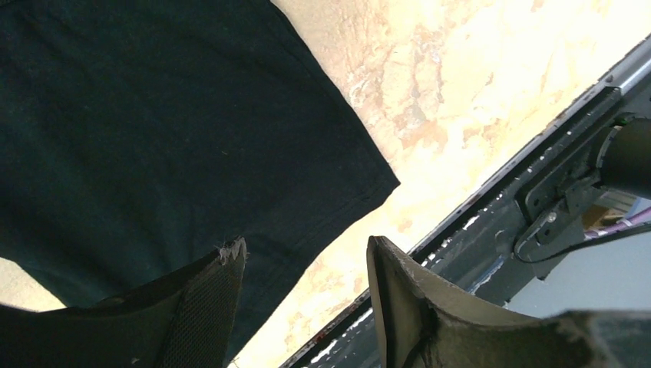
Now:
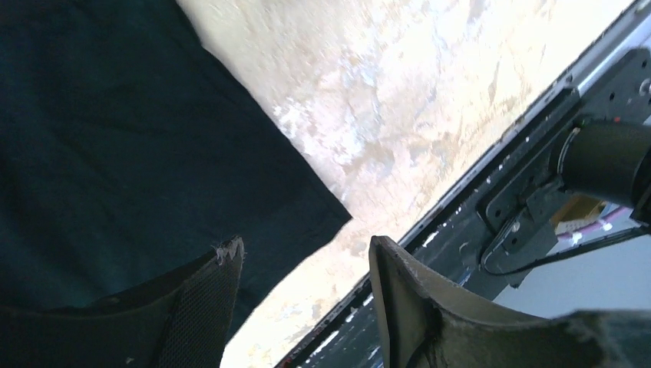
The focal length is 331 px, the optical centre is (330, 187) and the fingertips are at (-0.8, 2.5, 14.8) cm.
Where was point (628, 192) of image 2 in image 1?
out of view
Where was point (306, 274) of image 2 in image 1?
[353, 241]
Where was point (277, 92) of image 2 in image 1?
[352, 59]
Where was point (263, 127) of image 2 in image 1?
[325, 89]
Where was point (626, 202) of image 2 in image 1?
out of view
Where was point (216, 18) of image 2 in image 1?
out of view
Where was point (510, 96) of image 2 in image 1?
[558, 88]
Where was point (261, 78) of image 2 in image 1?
[340, 43]
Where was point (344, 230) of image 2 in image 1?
[393, 199]
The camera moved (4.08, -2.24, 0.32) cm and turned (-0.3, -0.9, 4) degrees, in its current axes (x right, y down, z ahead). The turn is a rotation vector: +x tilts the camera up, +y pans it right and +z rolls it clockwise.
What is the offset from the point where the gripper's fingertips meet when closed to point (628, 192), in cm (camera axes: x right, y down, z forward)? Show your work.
Same point in image 1: out of view, so can't triangulate
Estimated depth ≈ 22.9 cm
Right of the camera ≈ 20.9 cm
Down from the camera ≈ 0.4 cm
Offset = (right, down, depth) − fingertips = (20.9, 0.4, 22.9) − (-0.8, 2.5, 14.8) = (21.7, -2.1, 8.1) cm
If I closed now, would that point be between the fingertips? no
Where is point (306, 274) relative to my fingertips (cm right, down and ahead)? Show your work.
Same point in image 1: (353, 241)
Lens distortion: small
With the camera's turn undone = (353, 241) rotated by (0.3, 0.9, -4) degrees = (362, 237)
Shift in x = 362 − 306 = 56 px
Pixels from centre = 362 − 330 = 32 px
Depth = (focal length × move right − pixels from centre × move ahead) ÷ shift = (331 × 4.08 − 32 × 0.32) ÷ 56 = (1350.48 − 10.24) ÷ 56 = 1340.24 ÷ 56 = 23.9 cm
Right of the camera = (x − centre x) × depth ÷ focal length = (306 − 330) × 23.9 ÷ 331 = -1.7 cm
Down from the camera = (y − centre y) × depth ÷ focal length = (274 − 187) × 23.9 ÷ 331 = 6.3 cm
Offset = (right, down, depth) − fingertips = (-1.7, 6.3, 23.9) − (-0.8, 2.5, 14.8) = (-0.9, 3.8, 9.1) cm
If I closed now, would that point be between the fingertips? no
